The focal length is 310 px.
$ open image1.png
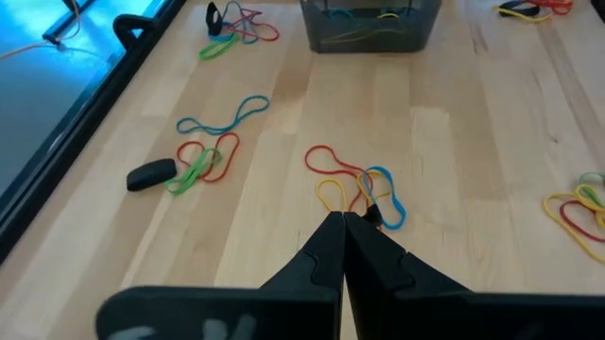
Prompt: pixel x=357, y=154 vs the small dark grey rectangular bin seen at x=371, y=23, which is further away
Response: small dark grey rectangular bin seen at x=371, y=23

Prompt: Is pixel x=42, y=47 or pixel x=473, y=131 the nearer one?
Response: pixel x=473, y=131

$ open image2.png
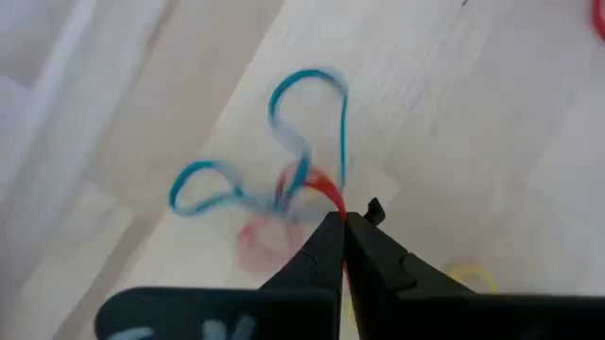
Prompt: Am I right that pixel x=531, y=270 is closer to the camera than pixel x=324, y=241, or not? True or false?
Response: False

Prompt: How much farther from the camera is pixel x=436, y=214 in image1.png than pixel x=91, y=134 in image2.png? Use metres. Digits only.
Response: 0.155

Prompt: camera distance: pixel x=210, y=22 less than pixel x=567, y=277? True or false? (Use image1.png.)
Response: False

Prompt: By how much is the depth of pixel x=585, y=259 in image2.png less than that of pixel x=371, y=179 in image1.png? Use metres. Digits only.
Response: 0.198

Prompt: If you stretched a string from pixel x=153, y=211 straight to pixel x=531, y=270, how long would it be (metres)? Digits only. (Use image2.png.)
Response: 0.184

